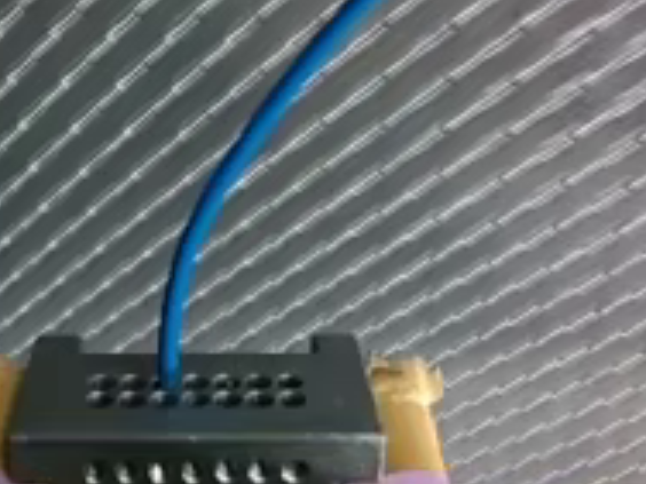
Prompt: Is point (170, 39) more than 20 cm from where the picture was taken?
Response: Yes.

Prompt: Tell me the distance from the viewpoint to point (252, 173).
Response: Somewhere near 36.2 cm.

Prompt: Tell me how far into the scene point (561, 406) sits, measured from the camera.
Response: Estimated at 41.4 cm.

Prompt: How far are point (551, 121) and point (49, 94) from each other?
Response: The distance is about 16.9 cm.

